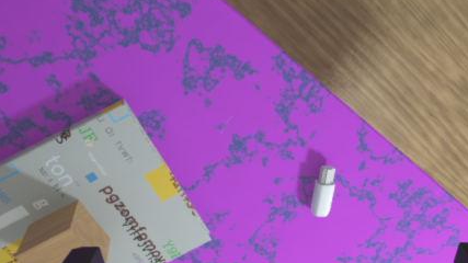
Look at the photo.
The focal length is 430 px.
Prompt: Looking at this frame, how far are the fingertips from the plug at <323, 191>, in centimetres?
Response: 29.5 centimetres

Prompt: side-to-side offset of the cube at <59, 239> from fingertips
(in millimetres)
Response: 154 millimetres left

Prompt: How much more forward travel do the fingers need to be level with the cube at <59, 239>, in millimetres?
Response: 153 millimetres

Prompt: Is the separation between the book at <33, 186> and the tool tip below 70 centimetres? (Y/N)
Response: Y

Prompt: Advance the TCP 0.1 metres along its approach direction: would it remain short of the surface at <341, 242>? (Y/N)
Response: Y

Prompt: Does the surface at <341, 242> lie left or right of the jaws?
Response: Right

